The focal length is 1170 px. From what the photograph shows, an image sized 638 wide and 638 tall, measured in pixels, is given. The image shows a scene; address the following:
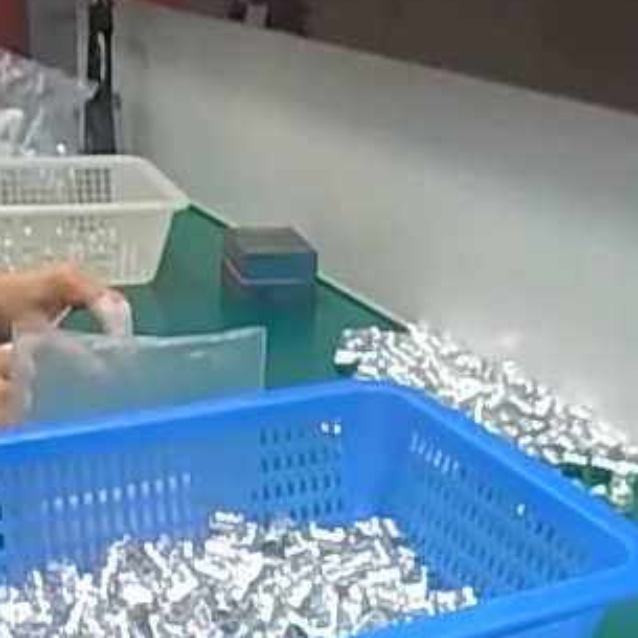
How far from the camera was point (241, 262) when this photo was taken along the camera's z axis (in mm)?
1034

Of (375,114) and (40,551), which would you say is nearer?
(40,551)

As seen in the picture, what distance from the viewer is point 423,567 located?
1.872 feet

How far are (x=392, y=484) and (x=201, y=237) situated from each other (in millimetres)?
514

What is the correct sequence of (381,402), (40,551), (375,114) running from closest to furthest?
(40,551)
(381,402)
(375,114)

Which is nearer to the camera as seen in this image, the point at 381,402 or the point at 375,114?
the point at 381,402

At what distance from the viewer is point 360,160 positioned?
114.8 centimetres

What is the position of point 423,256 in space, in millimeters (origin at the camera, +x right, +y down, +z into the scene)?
(112, -66, 1266)

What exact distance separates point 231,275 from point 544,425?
36.3cm

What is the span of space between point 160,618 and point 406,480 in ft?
0.55

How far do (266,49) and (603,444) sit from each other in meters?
0.48

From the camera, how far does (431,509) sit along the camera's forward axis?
0.59 meters

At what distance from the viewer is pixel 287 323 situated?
3.502 ft

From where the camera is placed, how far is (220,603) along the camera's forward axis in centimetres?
48.6

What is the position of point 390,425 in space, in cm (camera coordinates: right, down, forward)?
(3.7, 5.5, 60.0)

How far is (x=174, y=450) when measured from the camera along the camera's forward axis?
58.6 centimetres

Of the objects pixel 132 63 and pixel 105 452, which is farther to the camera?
pixel 132 63

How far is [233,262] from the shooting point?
1055 mm

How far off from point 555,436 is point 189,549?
0.33 meters

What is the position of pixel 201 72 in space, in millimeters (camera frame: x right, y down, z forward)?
(-115, -241, 1169)

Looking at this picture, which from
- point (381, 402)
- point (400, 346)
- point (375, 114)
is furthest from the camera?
point (375, 114)

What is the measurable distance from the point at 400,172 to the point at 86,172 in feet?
1.07

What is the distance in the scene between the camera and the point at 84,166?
1222 mm
